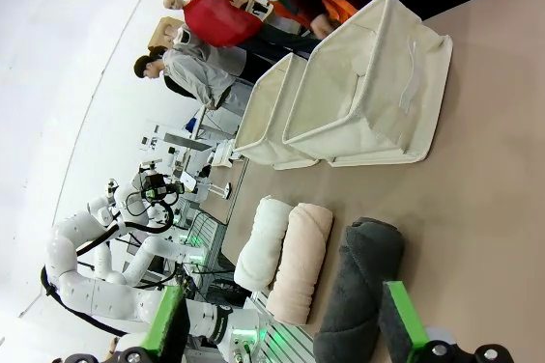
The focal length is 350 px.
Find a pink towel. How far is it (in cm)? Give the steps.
Position in the image: (289, 299)
Edges: (284, 322), (314, 205)
Size in the image = sqrt((314 - 284)^2 + (322 - 205)^2) = 121 px
Real size ≈ 21.4 cm
Distance = focal length * real size / size in the image = 350 * 21.4 / 121 = 61.9 cm
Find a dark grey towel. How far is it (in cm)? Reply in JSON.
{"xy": [373, 245], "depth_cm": 41.9}
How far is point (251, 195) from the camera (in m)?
1.147
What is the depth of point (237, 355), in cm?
103.5
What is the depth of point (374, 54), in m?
0.416
